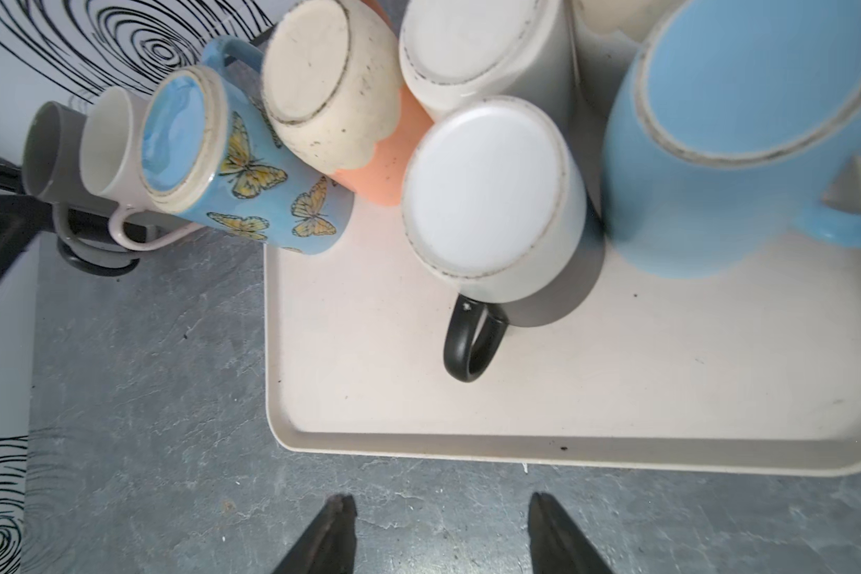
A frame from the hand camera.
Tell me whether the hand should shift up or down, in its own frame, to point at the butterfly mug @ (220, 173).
up
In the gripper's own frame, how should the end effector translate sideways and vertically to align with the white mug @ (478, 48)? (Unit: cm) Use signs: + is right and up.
1.9, 11.6
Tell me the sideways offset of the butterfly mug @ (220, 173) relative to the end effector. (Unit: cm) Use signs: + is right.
-12.1
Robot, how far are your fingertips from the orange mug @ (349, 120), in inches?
7.0
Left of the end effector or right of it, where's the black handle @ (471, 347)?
right
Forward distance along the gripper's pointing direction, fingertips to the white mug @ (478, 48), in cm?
13.0
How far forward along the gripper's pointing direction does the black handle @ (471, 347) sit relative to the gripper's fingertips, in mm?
88
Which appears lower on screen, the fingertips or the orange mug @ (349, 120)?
the fingertips
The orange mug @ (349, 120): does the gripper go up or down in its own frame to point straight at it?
up
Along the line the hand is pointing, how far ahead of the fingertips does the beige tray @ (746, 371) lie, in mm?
78
